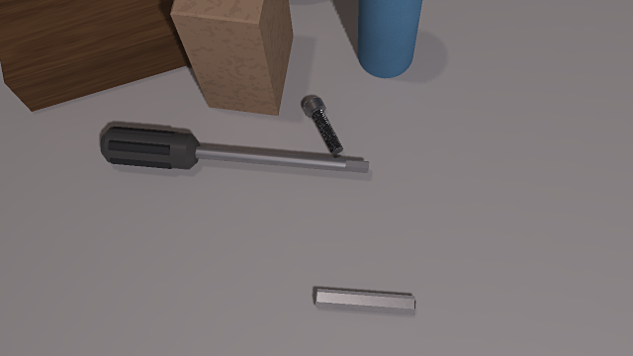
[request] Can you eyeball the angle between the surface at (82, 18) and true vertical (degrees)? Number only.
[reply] 90
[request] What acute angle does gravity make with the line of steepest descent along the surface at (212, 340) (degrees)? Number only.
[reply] 90
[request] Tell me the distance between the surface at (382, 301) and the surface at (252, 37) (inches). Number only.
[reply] 5
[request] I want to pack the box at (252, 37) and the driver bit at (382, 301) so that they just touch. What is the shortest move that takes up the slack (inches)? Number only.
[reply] 3
